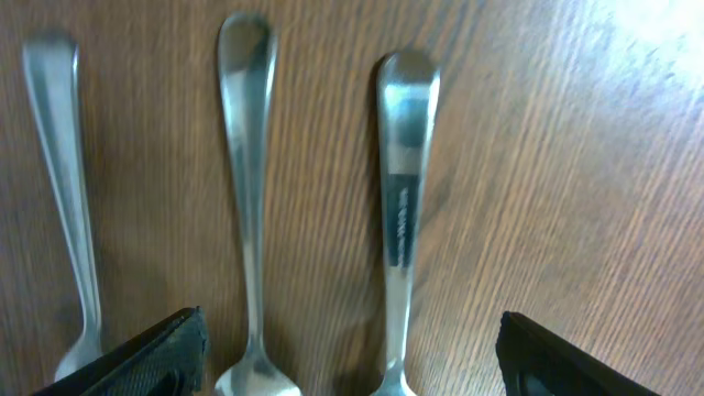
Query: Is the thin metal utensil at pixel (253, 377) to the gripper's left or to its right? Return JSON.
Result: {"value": "left"}
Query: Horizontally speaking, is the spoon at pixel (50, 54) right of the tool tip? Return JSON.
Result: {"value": false}
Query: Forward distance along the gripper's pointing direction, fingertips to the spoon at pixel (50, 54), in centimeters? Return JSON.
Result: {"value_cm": 6.3}
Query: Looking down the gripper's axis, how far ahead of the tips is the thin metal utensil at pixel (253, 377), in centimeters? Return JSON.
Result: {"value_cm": 3.8}
